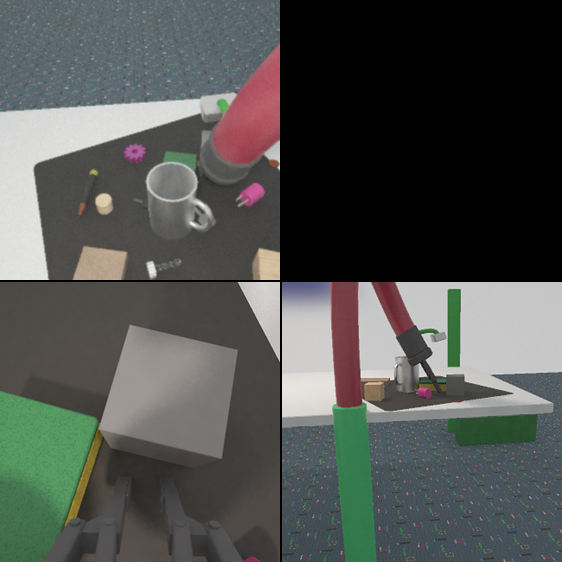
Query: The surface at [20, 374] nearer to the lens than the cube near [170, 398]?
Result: no
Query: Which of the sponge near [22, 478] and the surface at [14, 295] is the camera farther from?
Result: the surface at [14, 295]
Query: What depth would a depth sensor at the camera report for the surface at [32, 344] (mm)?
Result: 184 mm
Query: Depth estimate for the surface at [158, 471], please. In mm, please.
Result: 162 mm
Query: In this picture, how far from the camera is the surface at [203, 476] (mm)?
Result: 161 mm
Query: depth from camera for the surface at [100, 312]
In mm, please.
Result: 194 mm
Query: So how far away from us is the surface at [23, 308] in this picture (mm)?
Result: 193 mm
